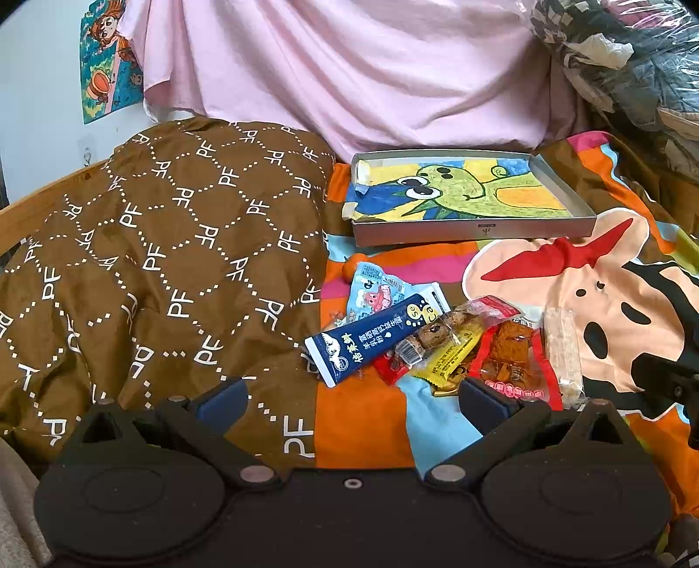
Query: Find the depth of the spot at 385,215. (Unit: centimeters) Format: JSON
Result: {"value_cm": 45.4}
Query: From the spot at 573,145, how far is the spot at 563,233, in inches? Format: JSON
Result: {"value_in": 9.0}
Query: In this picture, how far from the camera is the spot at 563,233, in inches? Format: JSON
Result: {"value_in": 14.8}
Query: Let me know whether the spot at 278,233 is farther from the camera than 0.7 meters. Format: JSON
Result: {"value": false}
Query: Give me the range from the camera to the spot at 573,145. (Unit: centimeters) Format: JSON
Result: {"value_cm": 44.4}
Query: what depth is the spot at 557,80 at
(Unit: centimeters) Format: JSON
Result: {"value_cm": 51.3}
